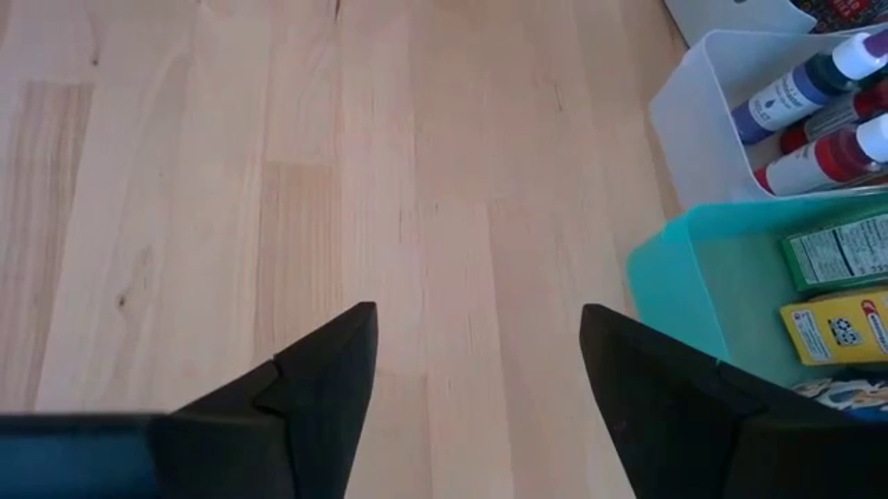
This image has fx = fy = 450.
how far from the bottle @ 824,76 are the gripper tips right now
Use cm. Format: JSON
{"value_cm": 35.1}
